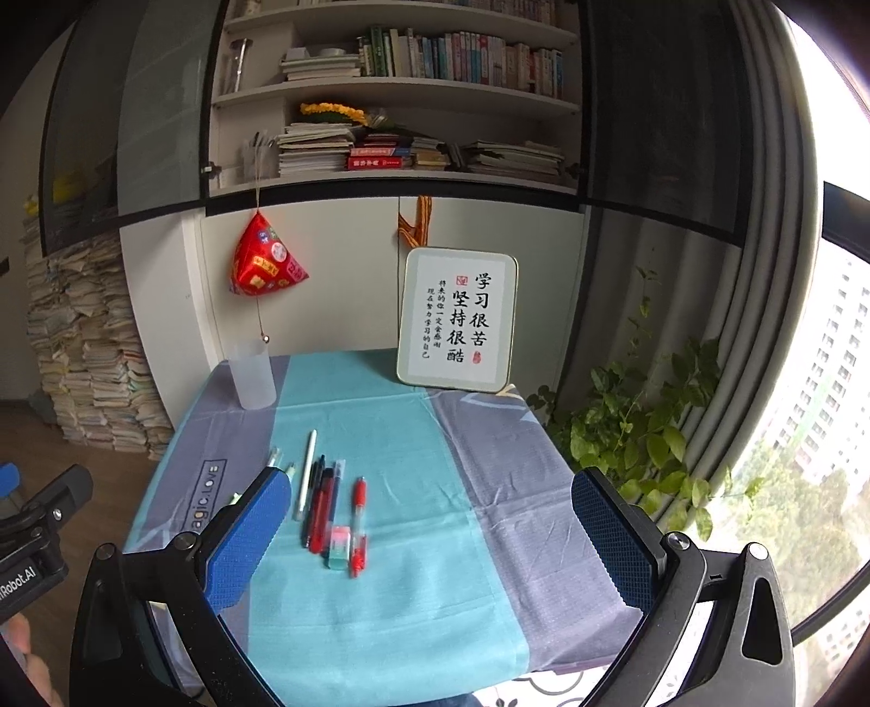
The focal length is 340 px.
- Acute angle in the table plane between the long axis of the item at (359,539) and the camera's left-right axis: 82°
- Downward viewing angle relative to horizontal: 27°
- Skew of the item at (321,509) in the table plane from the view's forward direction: 6°
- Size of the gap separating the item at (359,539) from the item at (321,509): 27 millimetres
